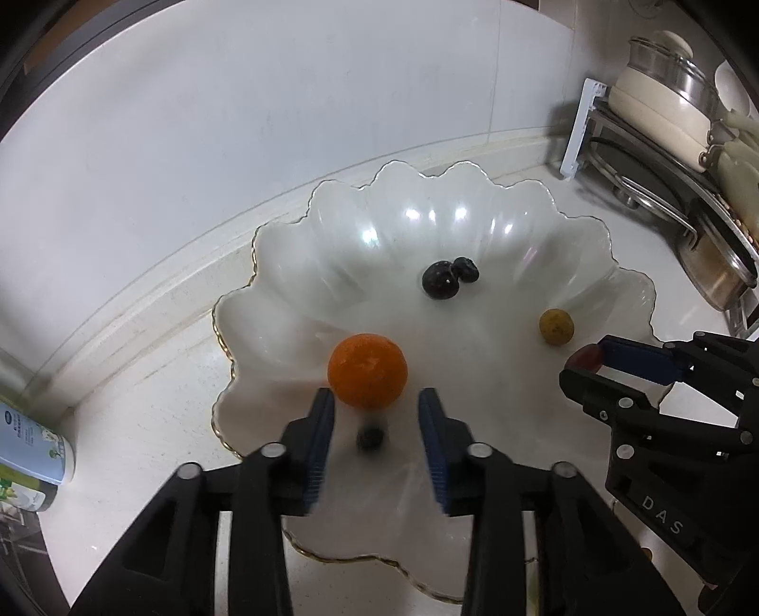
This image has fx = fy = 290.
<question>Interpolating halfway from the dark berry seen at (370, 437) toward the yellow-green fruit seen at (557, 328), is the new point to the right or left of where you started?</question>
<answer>Right.</answer>
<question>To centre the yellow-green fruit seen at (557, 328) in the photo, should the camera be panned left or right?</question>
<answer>Right.</answer>
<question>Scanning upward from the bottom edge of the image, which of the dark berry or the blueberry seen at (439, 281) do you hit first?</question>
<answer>The dark berry.</answer>
